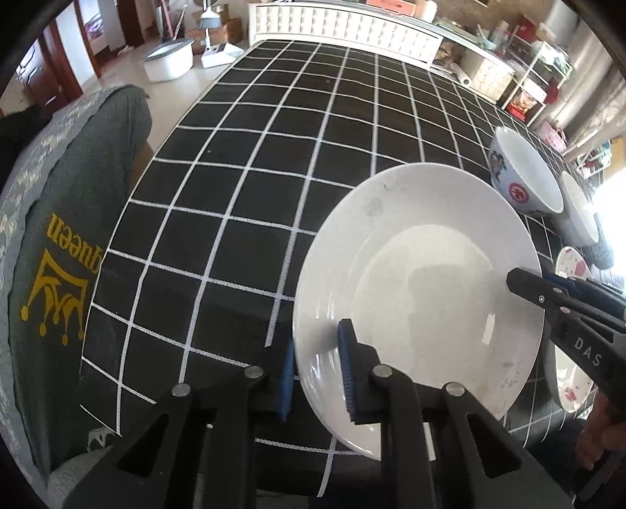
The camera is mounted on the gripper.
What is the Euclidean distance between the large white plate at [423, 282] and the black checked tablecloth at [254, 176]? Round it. 15 cm
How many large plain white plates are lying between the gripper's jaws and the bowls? Just one.
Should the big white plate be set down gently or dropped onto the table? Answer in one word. Gently.
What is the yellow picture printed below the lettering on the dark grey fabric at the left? It is a crown.
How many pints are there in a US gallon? There are eight pints in a US gallon.
